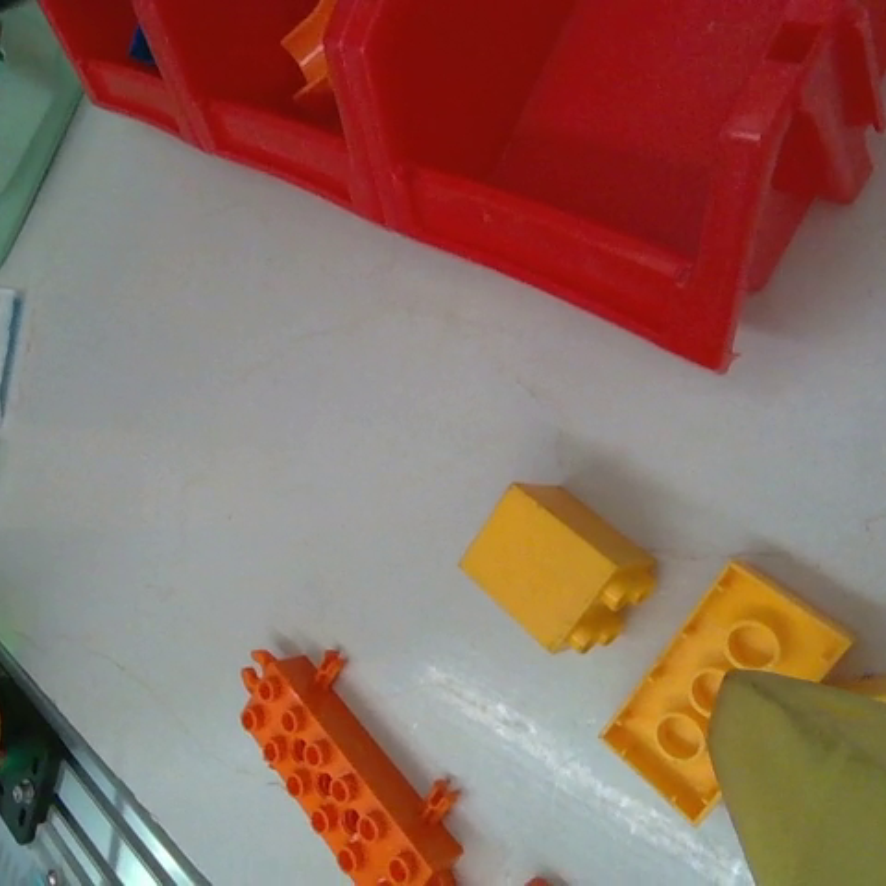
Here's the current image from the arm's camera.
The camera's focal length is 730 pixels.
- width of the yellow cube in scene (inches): 2.0
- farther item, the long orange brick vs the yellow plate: long orange brick
